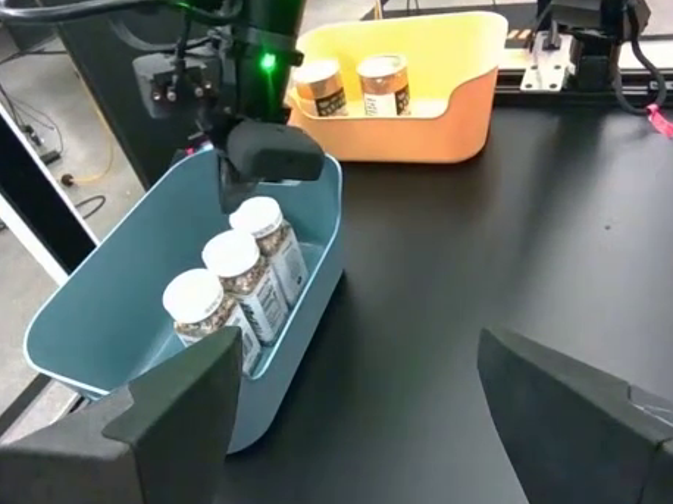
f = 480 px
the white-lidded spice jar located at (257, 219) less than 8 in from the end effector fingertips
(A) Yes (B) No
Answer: B
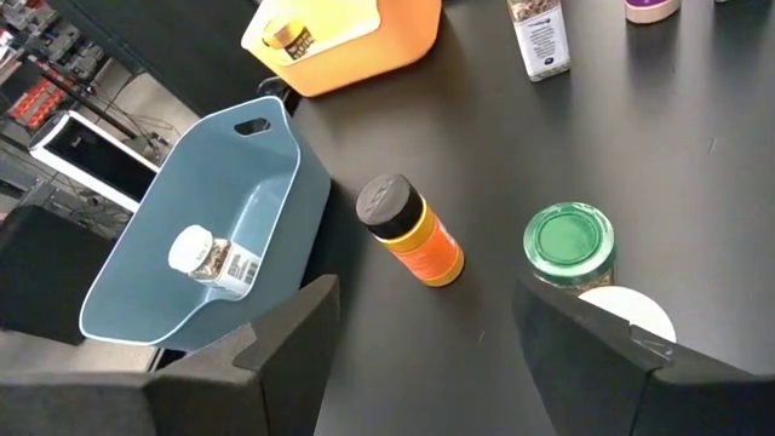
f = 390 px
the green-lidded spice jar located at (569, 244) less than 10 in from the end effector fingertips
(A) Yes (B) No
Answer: A
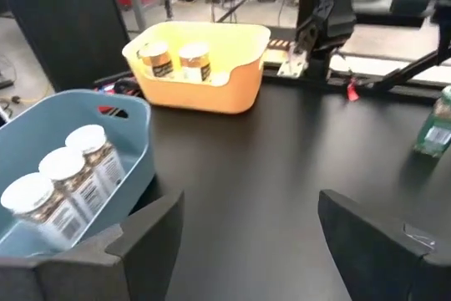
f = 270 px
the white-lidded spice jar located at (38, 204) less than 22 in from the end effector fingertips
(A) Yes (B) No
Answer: A
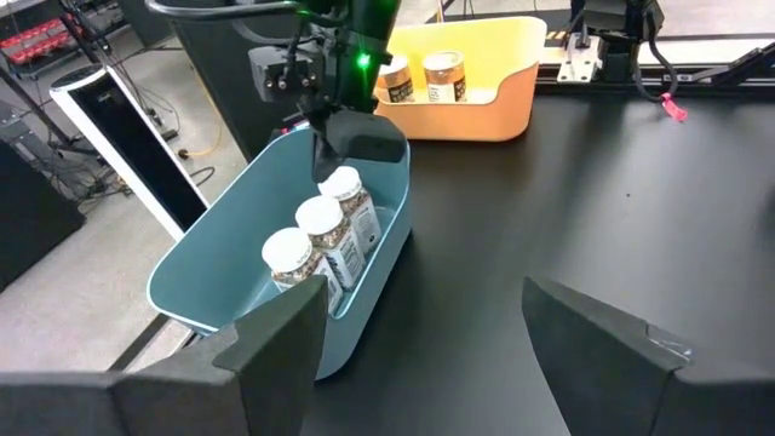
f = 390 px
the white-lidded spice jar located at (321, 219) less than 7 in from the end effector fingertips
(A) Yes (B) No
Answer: B
